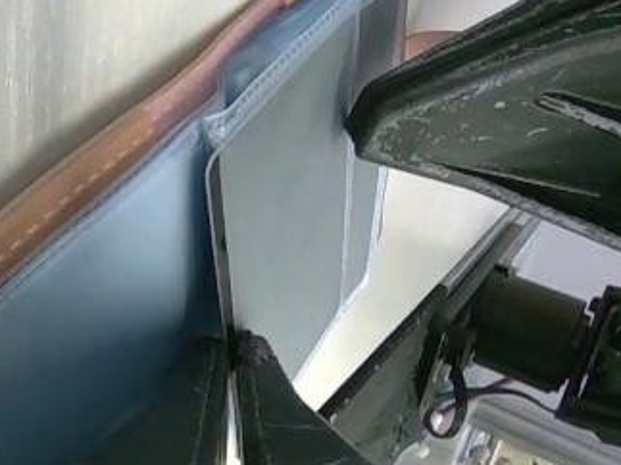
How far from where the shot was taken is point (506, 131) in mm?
161

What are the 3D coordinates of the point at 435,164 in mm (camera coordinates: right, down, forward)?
(26, -14, 163)

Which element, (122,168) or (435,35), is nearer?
(122,168)

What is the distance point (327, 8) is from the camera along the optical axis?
0.469 ft

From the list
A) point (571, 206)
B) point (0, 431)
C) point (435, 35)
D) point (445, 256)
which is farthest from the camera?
point (445, 256)

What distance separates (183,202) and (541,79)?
0.079 m

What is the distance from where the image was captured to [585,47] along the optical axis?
147mm

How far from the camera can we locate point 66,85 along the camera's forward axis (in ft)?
0.304

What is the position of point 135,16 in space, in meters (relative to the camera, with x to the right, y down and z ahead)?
(-0.024, -0.029, 0.101)

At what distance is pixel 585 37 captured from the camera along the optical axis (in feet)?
0.483

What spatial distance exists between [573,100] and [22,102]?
0.369ft

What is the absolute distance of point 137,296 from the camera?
111 millimetres

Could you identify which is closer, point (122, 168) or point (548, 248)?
point (122, 168)

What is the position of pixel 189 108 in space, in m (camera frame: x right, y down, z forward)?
(-0.018, -0.018, 0.112)

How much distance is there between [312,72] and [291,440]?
0.245 feet

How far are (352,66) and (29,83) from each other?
8.5cm

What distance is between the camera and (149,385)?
123 mm

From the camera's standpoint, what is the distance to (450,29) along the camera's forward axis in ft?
0.804

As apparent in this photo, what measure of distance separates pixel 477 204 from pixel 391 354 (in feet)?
0.384

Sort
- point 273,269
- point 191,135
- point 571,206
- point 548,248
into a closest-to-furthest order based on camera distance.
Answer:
1. point 191,135
2. point 273,269
3. point 571,206
4. point 548,248

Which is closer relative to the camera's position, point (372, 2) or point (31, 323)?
point (31, 323)

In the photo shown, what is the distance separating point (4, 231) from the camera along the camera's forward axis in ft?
0.278

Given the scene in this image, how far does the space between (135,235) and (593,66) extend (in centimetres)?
9.8
